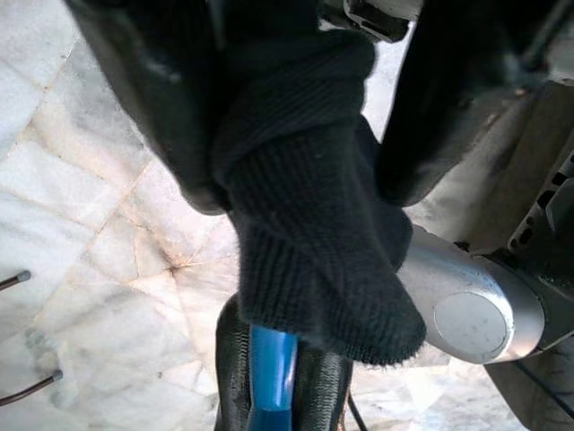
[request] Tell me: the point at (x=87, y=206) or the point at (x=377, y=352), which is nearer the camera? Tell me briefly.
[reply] The point at (x=377, y=352) is closest.
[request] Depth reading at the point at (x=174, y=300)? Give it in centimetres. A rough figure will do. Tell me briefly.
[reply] I'd say 106 centimetres.
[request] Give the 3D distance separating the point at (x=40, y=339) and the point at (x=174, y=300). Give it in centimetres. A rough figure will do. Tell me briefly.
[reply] Somewhere around 41 centimetres.
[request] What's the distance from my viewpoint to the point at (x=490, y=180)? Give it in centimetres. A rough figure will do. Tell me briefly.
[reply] 96 centimetres from the camera.
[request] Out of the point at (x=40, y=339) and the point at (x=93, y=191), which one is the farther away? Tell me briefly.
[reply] Farther: the point at (x=40, y=339)
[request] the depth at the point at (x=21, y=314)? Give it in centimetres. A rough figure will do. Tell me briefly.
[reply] Looks like 100 centimetres.
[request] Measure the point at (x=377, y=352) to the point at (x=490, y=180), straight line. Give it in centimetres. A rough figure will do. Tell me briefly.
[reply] Straight line: 105 centimetres.
